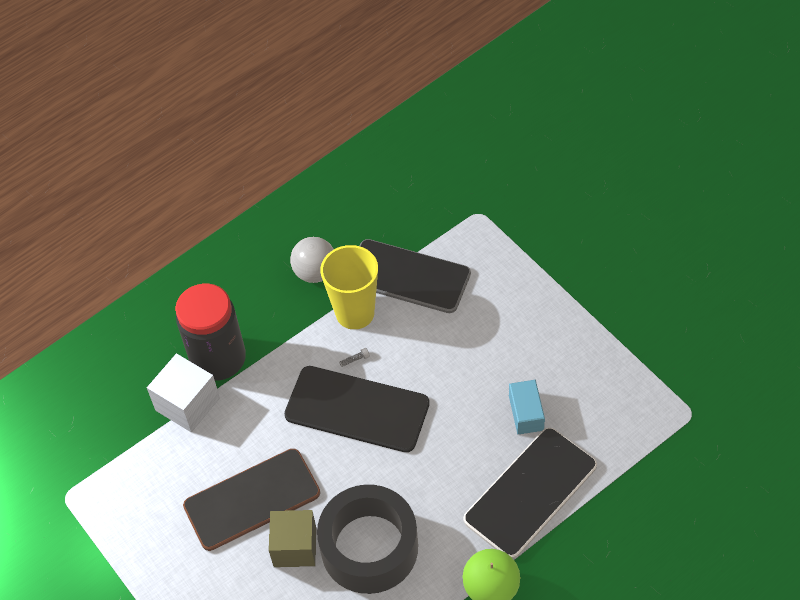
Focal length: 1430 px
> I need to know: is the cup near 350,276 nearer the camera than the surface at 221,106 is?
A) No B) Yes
B
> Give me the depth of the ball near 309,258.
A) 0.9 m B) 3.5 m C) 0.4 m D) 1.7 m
D
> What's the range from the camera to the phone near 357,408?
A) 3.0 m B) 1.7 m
B
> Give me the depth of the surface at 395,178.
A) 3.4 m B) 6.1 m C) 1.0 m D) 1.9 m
D
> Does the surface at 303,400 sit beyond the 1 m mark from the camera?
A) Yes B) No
A
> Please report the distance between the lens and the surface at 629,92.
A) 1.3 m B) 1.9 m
B
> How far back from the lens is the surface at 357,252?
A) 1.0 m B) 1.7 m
B
